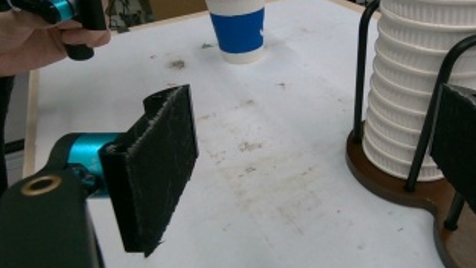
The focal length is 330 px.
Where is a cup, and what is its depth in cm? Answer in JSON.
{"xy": [234, 9], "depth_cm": 39.6}
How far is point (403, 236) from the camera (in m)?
0.226
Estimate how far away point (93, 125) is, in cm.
34.4
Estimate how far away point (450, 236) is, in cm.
21.1
